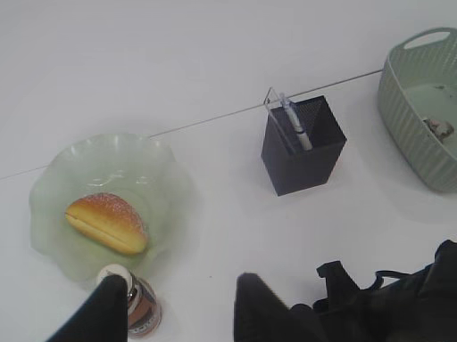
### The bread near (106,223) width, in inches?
Roughly 2.5 in

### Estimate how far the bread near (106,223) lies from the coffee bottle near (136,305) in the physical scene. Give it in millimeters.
Roughly 137 mm

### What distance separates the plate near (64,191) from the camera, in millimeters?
Roughly 612 mm

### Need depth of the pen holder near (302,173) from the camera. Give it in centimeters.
Roughly 56.4 cm

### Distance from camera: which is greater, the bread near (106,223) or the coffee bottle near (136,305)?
The bread

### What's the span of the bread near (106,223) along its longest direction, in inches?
Roughly 4.3 in

